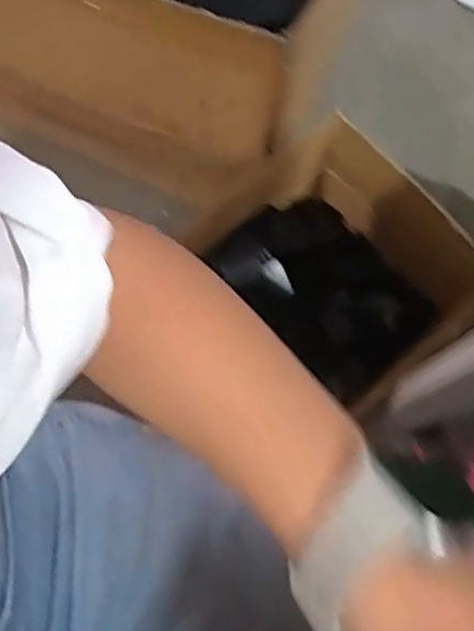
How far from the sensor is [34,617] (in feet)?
1.414

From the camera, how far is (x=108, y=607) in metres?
0.486

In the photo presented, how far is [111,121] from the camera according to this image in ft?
3.318

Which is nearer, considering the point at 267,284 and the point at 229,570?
the point at 229,570

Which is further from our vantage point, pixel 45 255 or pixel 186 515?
pixel 186 515

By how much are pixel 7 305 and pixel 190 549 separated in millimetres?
352

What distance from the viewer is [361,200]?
1056 mm

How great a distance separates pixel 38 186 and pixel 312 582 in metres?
0.168

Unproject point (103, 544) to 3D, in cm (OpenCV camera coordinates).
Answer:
(-9.2, 15.1, 48.9)

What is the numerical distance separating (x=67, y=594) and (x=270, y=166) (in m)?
0.608

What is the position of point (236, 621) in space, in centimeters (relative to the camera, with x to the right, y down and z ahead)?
(-0.1, 21.3, 52.7)

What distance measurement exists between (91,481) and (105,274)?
25.9cm

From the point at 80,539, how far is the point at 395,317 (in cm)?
69.7

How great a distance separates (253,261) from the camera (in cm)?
103.4

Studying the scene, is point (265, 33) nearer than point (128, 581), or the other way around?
point (128, 581)

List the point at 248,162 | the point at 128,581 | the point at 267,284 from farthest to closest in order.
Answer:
1. the point at 267,284
2. the point at 248,162
3. the point at 128,581

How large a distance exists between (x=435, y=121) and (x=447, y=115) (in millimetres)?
26

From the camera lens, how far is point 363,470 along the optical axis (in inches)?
8.63

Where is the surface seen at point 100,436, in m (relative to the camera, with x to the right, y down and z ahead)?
(-0.099, 0.083, 0.501)

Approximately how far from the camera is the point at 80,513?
1.576 feet

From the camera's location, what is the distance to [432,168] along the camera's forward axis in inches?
48.00

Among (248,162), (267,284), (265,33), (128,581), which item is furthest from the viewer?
(267,284)

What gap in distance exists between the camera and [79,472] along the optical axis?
480 millimetres
